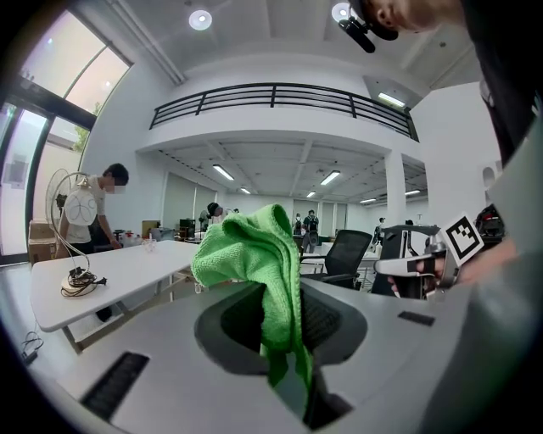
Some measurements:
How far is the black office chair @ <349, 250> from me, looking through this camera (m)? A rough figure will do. The distance from the camera to the black office chair @ <349, 250> comes out to 1.1 m.
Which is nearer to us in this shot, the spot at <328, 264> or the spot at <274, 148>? Out of the spot at <328, 264> and the spot at <274, 148>, closest to the camera is the spot at <328, 264>.
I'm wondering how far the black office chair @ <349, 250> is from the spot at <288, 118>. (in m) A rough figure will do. From the spot at <288, 118> to the black office chair @ <349, 250> it is 2.0 m.
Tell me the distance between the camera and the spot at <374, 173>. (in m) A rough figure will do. The spot at <374, 173> is at a depth of 2.9 m.
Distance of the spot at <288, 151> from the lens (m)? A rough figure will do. The spot at <288, 151> has a depth from the camera of 2.8 m.
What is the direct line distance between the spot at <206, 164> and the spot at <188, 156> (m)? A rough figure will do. The 3D distance between the spot at <206, 164> and the spot at <188, 156> comes to 0.7 m.
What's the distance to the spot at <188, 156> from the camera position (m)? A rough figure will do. In camera coordinates, the spot at <188, 156> has a depth of 3.1 m.
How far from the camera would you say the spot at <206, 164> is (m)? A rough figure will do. The camera sees the spot at <206, 164> at a depth of 3.8 m.
